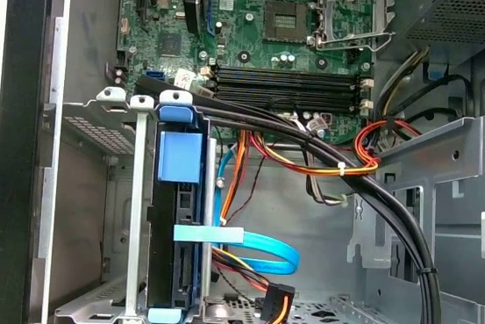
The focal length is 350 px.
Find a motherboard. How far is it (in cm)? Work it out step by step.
Pixel: (254, 50)
Endpoints: (116, 68), (372, 68)
Span in the image = 372 − 116 = 256 px
True span ≈ 24.3 cm
Depth = focal length × true span ÷ span in the image = 350 × 24.3 ÷ 256 = 33.2 cm
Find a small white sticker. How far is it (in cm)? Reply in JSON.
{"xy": [225, 6], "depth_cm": 33.2}
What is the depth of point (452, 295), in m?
0.208
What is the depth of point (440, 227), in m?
0.223
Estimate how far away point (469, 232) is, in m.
0.195
